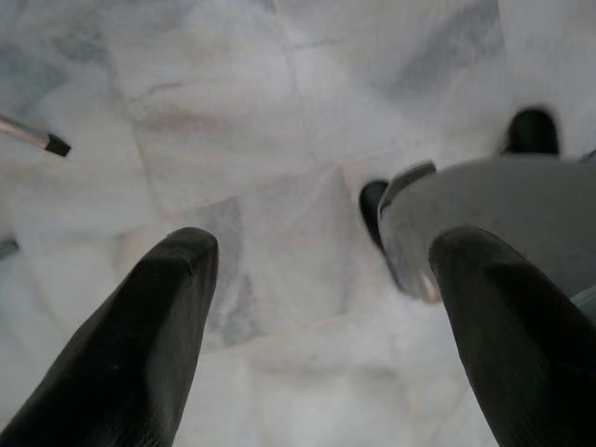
Work out how far the point at (498, 115) is from the camera's viewpoint. [cm] Answer in a sentence.
Its depth is about 57.0 centimetres.
Guess how far the point at (291, 172) is from the lens. [cm] Tell me briefly.
Around 60.6 centimetres.
Judging from the image, how far is the point at (498, 115) from the point at (159, 195) (cm)? Tell me briefly.
Approximately 55.1 centimetres.
how far is it the point at (329, 381) to the point at (102, 122)
[cm] Tell me briefly.
57.9 centimetres or so.
From this vantage point, how far off is the point at (329, 381) (cm)? Tell me briefly.
65.5 centimetres from the camera.
Camera distance of the point at (159, 195) (cm)? Answer in a sentence.
I'd estimate 62.7 centimetres.
How much is the distance from the point at (291, 172) to the point at (379, 272) (cm)? Tell me briefly.
Approximately 21.8 centimetres.
please estimate depth for the point at (376, 140)
[cm] Tell me briefly.
Maybe 58.8 centimetres.
